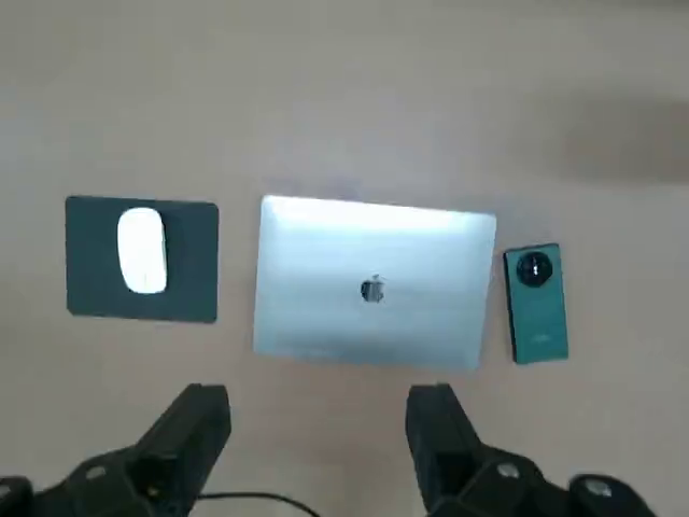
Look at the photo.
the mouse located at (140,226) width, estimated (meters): 0.060
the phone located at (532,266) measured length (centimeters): 15.2
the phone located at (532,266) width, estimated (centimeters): 7.4
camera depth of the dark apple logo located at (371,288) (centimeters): 54.8
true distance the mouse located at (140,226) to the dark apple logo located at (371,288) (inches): 12.2
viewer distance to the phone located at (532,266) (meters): 0.534
